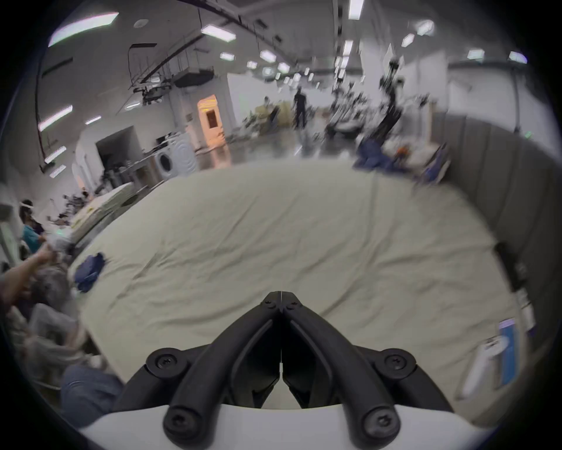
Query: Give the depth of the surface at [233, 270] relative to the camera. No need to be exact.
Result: 35 cm
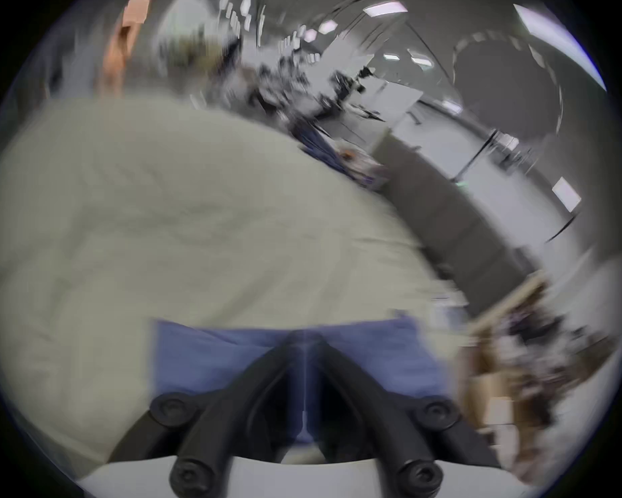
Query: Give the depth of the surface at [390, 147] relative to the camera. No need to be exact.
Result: 106 cm
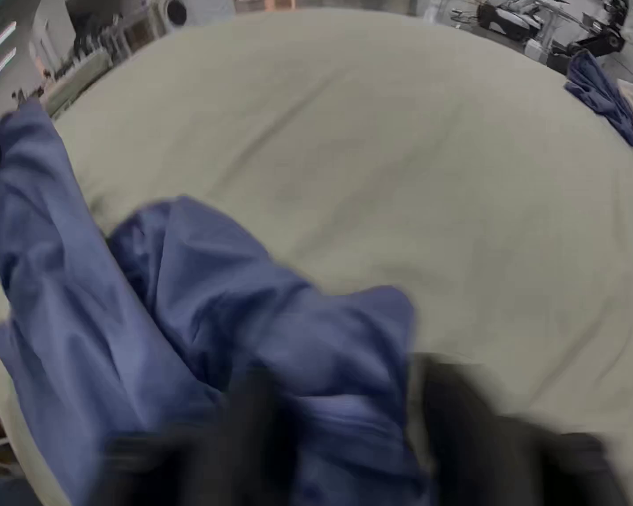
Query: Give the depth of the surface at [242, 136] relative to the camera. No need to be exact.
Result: 18 cm
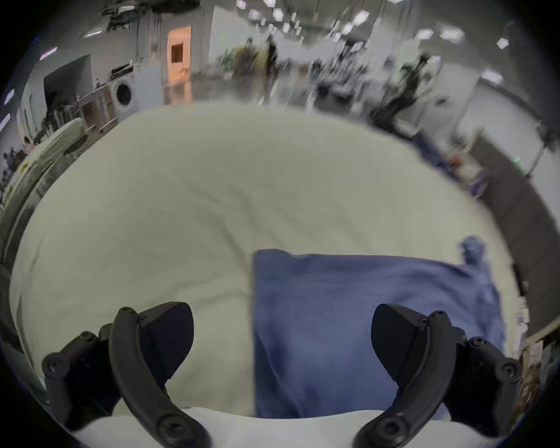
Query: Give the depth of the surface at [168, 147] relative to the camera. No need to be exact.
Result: 32 cm
